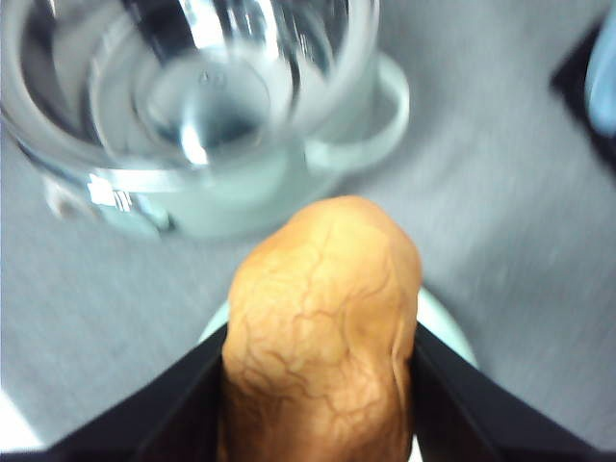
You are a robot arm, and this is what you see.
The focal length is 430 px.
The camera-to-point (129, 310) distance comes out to 13.5 in.
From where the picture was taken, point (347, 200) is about 4.2 in away.
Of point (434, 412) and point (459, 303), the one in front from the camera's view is point (434, 412).
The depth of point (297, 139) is 9.1 in.
